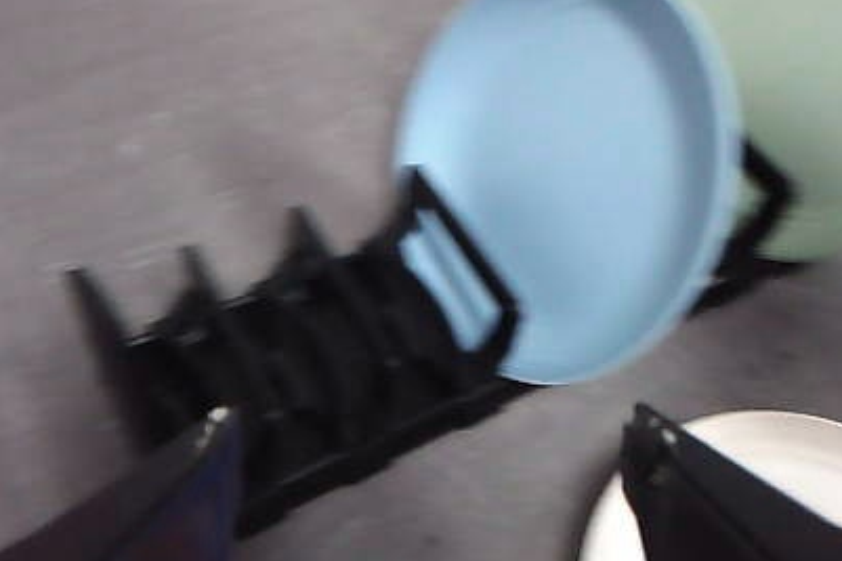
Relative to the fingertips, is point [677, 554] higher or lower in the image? Point [677, 554] is lower in the image.
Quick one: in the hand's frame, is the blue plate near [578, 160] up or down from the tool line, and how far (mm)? The gripper should go 50 mm down.
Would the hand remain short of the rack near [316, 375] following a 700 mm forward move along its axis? No
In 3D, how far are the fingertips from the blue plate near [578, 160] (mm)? It measures 344 mm.
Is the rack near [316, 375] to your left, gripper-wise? Yes
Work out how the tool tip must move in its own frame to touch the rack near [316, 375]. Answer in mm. The gripper should go 58 mm left, 152 mm down and 303 mm forward.
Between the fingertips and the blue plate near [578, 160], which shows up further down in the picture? The fingertips are further down in the picture.
